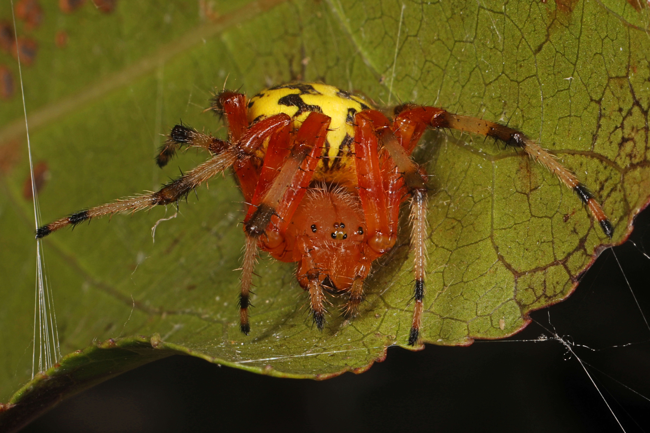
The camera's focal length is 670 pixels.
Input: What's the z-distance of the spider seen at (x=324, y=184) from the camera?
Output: Approx. 4.6 cm
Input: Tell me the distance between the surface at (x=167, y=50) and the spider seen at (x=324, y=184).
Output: Approx. 2.2 cm
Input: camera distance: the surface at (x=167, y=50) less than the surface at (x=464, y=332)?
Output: Nope
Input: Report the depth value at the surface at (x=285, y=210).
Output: Approx. 4.2 cm
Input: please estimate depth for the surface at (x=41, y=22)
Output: Approx. 6.0 cm
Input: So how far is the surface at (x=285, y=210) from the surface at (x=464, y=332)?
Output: Approx. 1.3 cm
